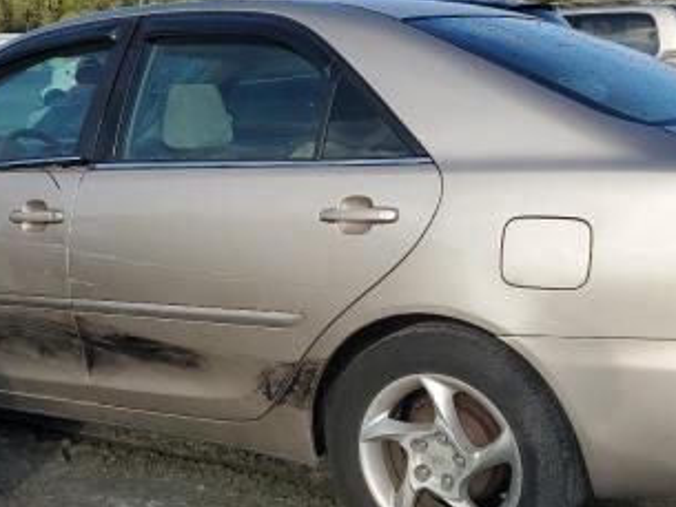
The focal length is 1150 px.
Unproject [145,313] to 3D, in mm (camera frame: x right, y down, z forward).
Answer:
(-592, 184, 3506)

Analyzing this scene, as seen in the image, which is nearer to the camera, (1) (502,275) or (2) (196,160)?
(1) (502,275)

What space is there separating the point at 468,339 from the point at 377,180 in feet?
1.64

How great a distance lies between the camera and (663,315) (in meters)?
2.73

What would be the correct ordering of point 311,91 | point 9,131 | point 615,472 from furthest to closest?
point 9,131
point 311,91
point 615,472

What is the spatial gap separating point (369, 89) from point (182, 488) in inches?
59.8

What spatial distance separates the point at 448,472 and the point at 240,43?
1.47 m

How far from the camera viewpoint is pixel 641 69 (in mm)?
3659

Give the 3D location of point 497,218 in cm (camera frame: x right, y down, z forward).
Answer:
(40, -9, 291)

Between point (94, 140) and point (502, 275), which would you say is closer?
point (502, 275)

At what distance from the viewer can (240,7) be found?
366 centimetres

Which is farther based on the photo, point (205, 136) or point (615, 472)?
point (205, 136)

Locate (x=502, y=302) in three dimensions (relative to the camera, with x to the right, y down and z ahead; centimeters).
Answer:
(41, 12, 290)

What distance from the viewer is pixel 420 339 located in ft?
10.00

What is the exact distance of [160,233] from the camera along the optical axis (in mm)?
3442

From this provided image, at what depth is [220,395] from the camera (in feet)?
11.3

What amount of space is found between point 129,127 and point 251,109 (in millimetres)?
447

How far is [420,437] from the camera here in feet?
10.2

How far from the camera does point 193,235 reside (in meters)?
3.38

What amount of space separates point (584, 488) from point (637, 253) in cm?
66

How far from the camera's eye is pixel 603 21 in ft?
36.6

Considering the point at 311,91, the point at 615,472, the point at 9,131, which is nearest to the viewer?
the point at 615,472

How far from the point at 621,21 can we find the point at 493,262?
8.82m
